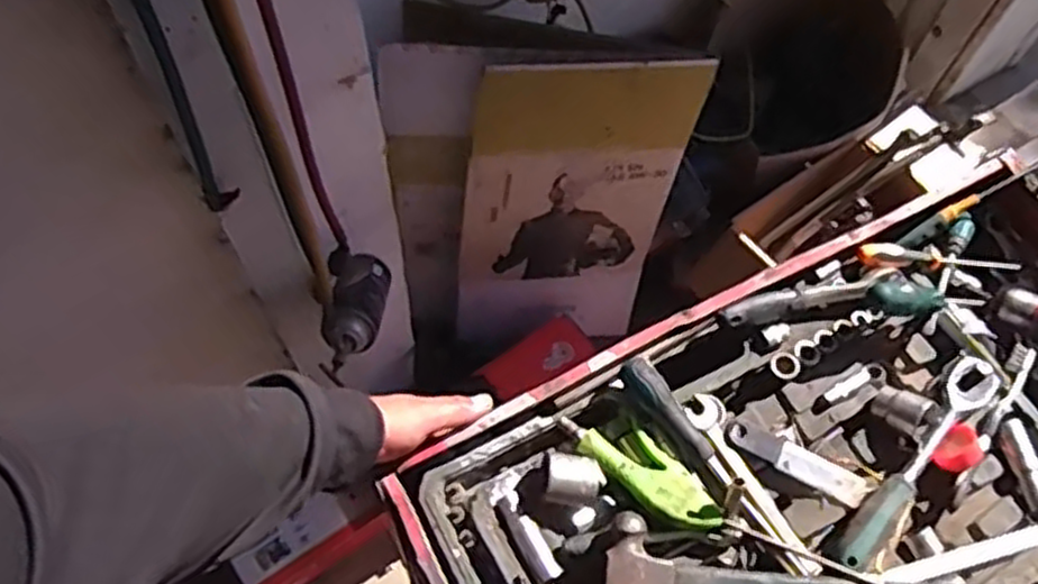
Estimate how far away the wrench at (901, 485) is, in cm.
73.8
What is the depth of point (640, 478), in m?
0.700
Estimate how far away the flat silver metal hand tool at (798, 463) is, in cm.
73.7
